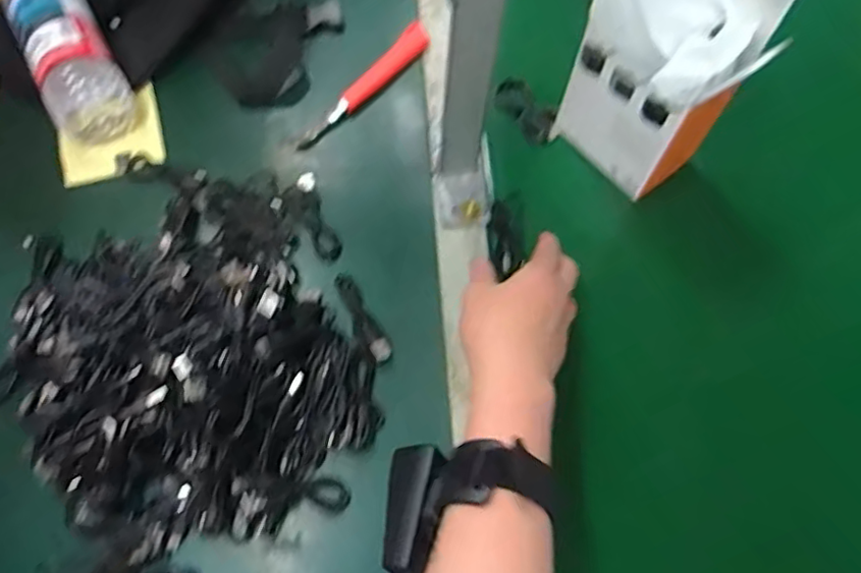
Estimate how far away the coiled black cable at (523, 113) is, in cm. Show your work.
Edge pixels: (496, 88), (551, 137)
Real size parallel to the image plane: about 6.5 cm
Apparent size = sqrt((551 - 496)^2 + (137 - 88)^2) = 74 px
Focal length: about 630 px
Depth = focal length * real size / apparent size = 630 * 6.5 / 74 = 55.3 cm
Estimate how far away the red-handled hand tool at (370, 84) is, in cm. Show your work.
Edge pixels: (423, 25), (300, 150)
Real size parallel to the image plane: about 15.4 cm
Apparent size = sqrt((423 - 300)^2 + (150 - 25)^2) = 175 px
Depth = focal length * real size / apparent size = 630 * 15.4 / 175 = 55.4 cm
